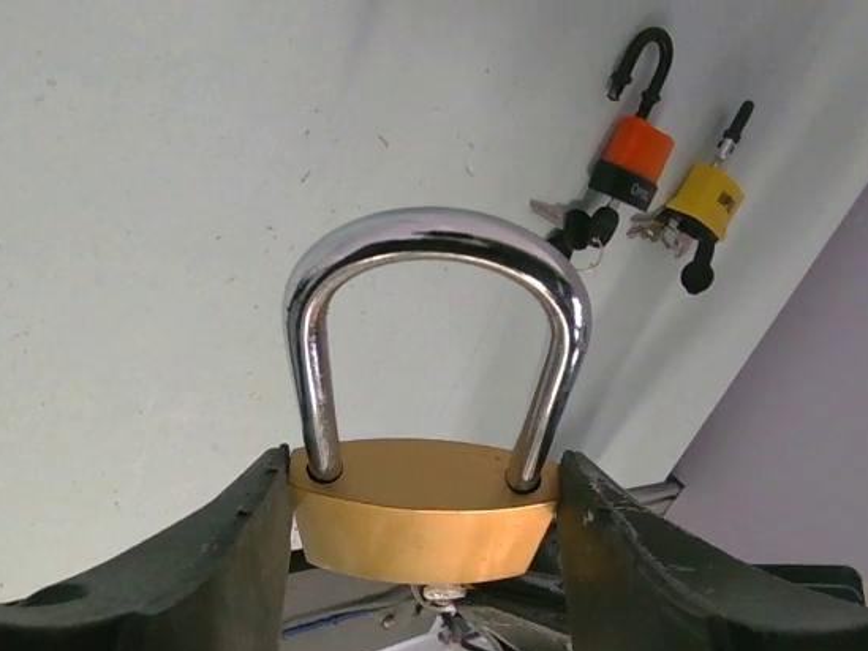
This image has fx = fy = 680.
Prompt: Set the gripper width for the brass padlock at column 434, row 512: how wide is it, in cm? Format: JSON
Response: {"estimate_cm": 5.0}

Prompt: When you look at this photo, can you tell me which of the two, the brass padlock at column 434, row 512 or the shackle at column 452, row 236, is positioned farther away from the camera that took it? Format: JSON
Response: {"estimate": "brass padlock"}

